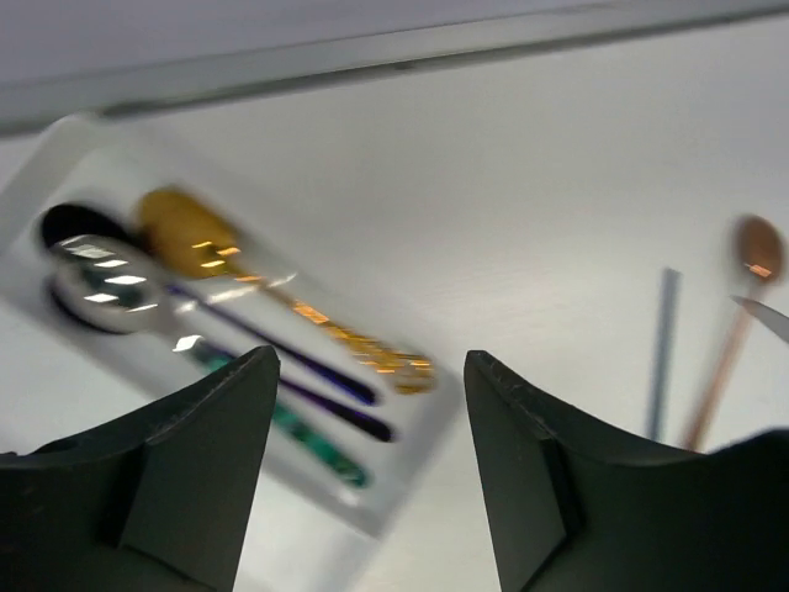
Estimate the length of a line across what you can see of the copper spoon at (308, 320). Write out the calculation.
Actual span ≈ 20.2 cm
Edges: (140, 203), (413, 393)
Span in pixels = √((413 - 140)² + (393 - 203)²) = 333 px
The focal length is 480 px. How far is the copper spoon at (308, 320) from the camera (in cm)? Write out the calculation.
Depth = focal length × actual span / span in pixels = 480 × 20.2 / 333 = 29.1 cm
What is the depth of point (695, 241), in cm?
33.4
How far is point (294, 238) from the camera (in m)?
0.301
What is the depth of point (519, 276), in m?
0.317
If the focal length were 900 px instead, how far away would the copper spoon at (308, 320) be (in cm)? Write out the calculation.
Depth = focal length × actual span / span in pixels = 900 × 20.2 / 333 = 54.6 cm
